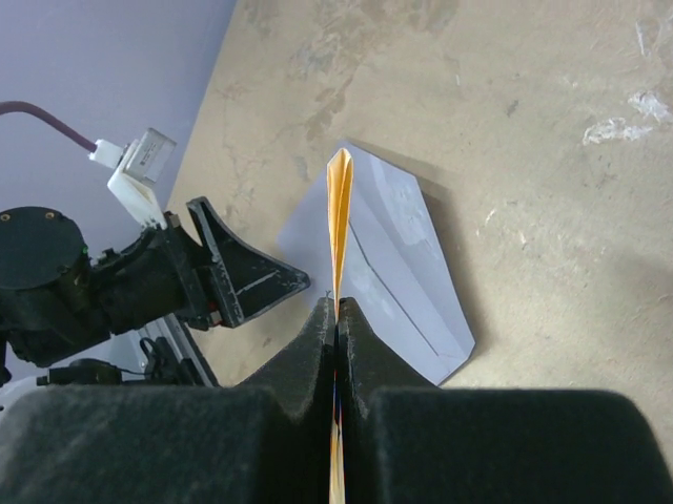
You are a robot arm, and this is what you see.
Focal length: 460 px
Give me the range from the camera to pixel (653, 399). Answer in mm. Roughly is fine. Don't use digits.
two hundred sixteen millimetres
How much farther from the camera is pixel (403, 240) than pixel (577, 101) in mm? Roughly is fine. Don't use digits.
eighty millimetres
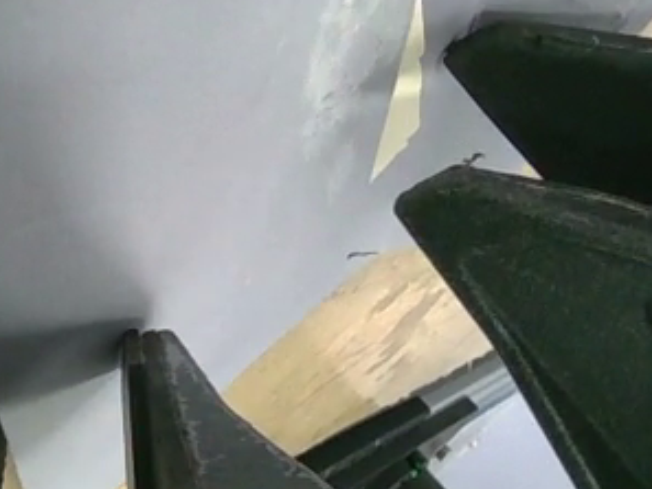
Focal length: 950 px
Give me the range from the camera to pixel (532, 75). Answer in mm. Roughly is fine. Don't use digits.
one hundred eighty millimetres
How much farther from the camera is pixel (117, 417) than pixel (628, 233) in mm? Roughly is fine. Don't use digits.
fifty-two millimetres
